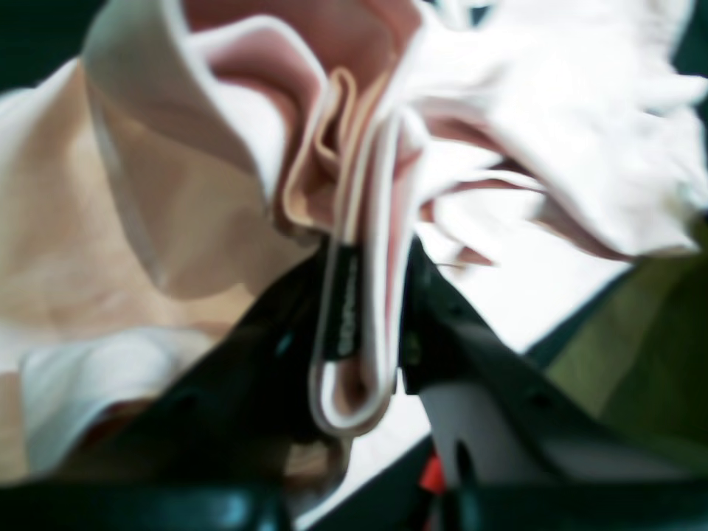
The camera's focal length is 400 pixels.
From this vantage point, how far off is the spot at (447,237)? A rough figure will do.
Approximately 20 centimeters.
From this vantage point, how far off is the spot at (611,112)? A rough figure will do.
Approximately 23 centimeters.
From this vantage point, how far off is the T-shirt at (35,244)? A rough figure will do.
Approximately 14 centimeters.
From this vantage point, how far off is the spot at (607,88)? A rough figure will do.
Approximately 23 centimeters.
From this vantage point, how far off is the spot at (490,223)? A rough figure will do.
Approximately 21 centimeters.
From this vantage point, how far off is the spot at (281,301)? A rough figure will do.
Approximately 9 centimeters.
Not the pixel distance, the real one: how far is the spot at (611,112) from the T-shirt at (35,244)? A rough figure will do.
Approximately 29 centimeters.
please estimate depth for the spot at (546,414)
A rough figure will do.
Approximately 6 centimeters.
